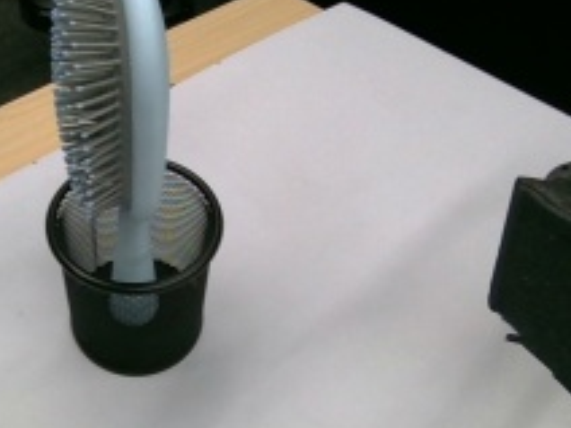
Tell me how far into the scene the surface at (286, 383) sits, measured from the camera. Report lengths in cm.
35.5
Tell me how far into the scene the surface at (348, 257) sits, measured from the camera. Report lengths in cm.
42.6
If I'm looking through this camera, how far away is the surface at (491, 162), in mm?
517
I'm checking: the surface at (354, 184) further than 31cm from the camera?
Yes.
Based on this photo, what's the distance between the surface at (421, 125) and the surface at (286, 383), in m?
0.278
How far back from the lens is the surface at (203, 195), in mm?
310
